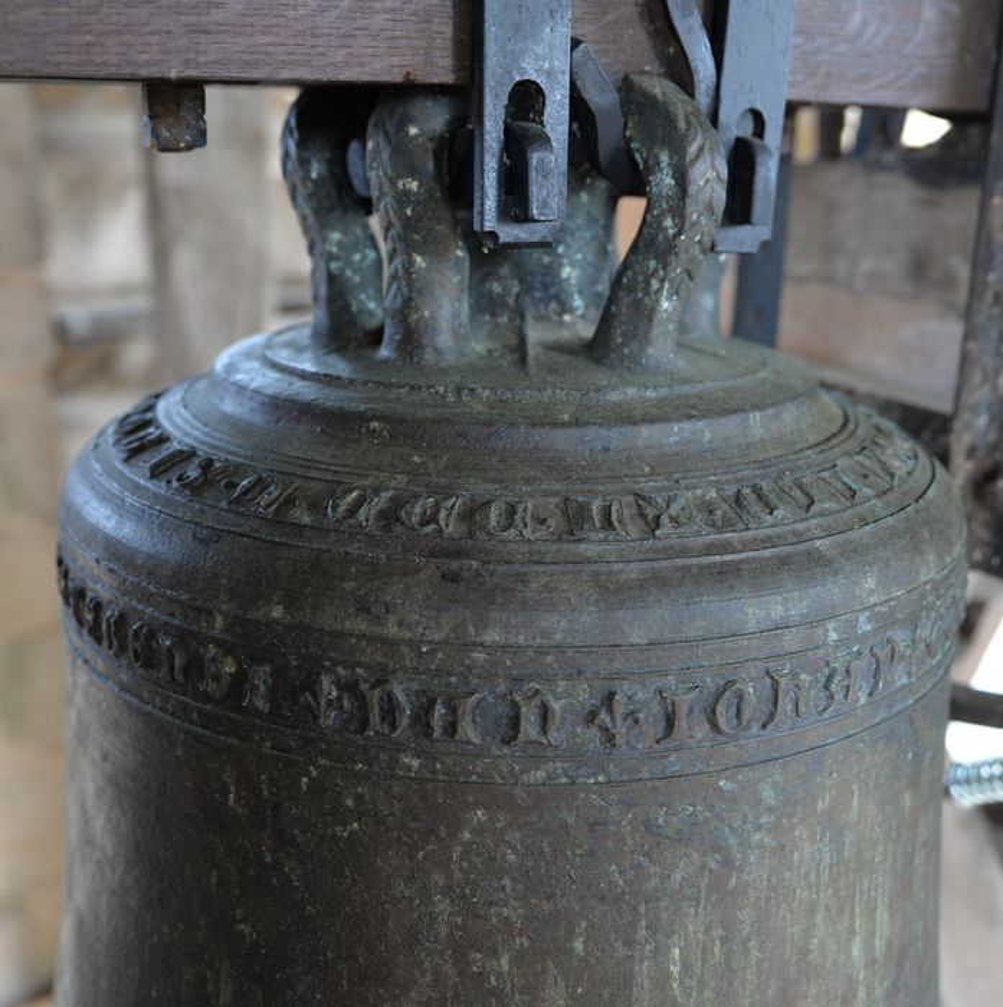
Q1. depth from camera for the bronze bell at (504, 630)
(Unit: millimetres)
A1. Approximately 799 mm.

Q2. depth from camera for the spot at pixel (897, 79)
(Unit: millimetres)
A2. Approximately 1000 mm.

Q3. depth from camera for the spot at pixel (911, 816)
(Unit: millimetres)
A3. Approximately 897 mm.

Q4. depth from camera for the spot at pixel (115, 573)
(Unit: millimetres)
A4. Approximately 873 mm.

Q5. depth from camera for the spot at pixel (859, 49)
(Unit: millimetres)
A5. Approximately 984 mm.

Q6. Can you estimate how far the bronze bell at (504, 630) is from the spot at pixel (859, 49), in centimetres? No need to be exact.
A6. Approximately 38 cm.

